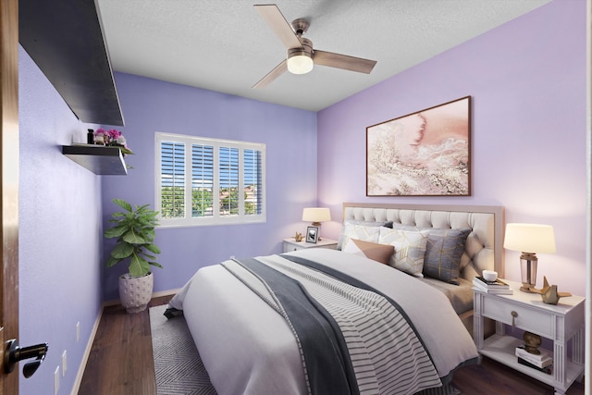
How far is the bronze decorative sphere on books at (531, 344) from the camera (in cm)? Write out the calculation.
Endpoints: (532, 333), (532, 354)
Actual size ≈ 15.0 cm
Size in the image = 354 − 333 = 21 px
Focal length ≈ 280 px
Distance from the camera = focal length × actual size ÷ size in the image = 280 × 15.0 ÷ 21 = 200.0 cm
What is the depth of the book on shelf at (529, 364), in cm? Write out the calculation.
Endpoints: (517, 361), (552, 367)
Actual size ≈ 24.3 cm
Size in the image = √((552 − 517)² + (367 − 361)²) = 36 px
Distance from the camera = focal length × actual size ÷ size in the image = 280 × 24.3 ÷ 36 = 189.0 cm
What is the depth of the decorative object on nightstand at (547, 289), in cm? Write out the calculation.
Endpoints: (543, 276), (571, 296)
Actual size ≈ 22.5 cm
Size in the image = √((571 − 543)² + (296 − 276)²) = 34 px
Distance from the camera = focal length × actual size ÷ size in the image = 280 × 22.5 ÷ 34 = 185.3 cm
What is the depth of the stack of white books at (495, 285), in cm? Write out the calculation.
Endpoints: (472, 283), (510, 287)
Actual size ≈ 28.3 cm
Size in the image = √((510 − 472)² + (287 − 283)²) = 38 px
Distance from the camera = focal length × actual size ÷ size in the image = 280 × 28.3 ÷ 38 = 208.5 cm
